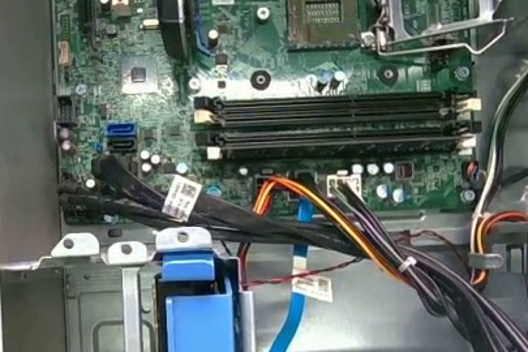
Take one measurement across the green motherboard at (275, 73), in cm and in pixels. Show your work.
Real size ≈ 24.6 cm
Edges: (56, 73), (473, 73)
Apparent size = 473 - 56 = 417 px
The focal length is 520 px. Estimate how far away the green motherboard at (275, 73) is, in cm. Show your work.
Distance = focal length × real size / apparent size = 520 × 24.6 / 417 = 30.7 cm
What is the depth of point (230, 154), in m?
0.289
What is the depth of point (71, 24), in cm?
30.4
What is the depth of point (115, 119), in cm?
30.4
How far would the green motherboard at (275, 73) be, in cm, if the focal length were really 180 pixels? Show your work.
Distance = focal length × real size / apparent size = 180 × 24.6 / 417 = 10.6 cm
